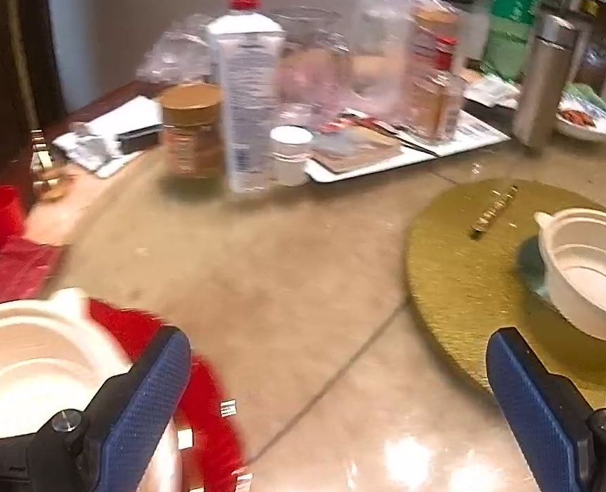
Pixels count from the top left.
Operator: Camera-wise, the point at (286, 89) or the red plate at (210, 427), which is closer?
Robot: the red plate at (210, 427)
Operator: Could you tell me how far apart the red plate at (210, 427) and the point at (332, 348) really are?
Robot: 141 mm
Operator: does the camera sit more than 80 mm from the stacked white bowls at (22, 413)
Robot: yes
Operator: When you look at this photo, can you tell me which of the two, the point at (513, 54) or the point at (332, 348), is positioned farther away from the camera that took it?
Robot: the point at (513, 54)
Operator: Compute the depth of the point at (480, 355) in camera coordinates.
Robot: 289 mm
Operator: Which is further off, the point at (46, 233) or the point at (59, 94)?
Robot: the point at (59, 94)
Operator: the point at (520, 287) further than 760 mm from cam
Robot: no
Operator: Work out how far the point at (520, 287) is from the stacked white bowls at (22, 413).
Robot: 373 mm
